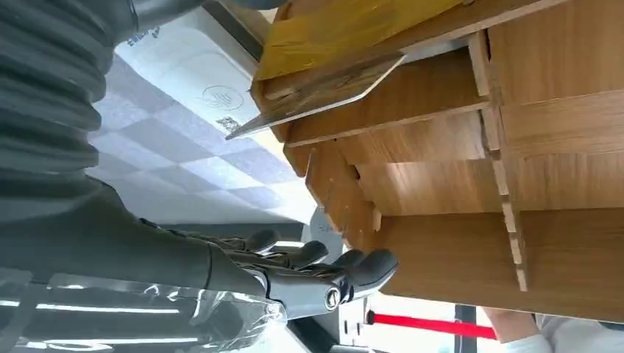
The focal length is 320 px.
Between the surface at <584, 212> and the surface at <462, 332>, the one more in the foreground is the surface at <584, 212>.
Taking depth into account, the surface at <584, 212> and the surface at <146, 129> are 248 centimeters apart.
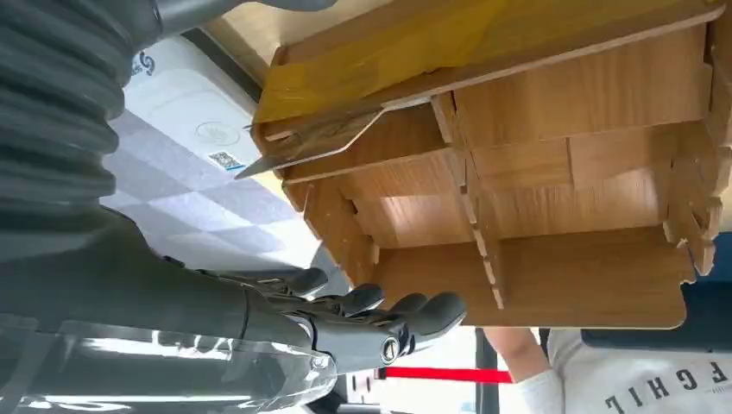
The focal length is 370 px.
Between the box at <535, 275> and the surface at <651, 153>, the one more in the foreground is the surface at <651, 153>.
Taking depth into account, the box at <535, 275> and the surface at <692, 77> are 14 centimeters apart.
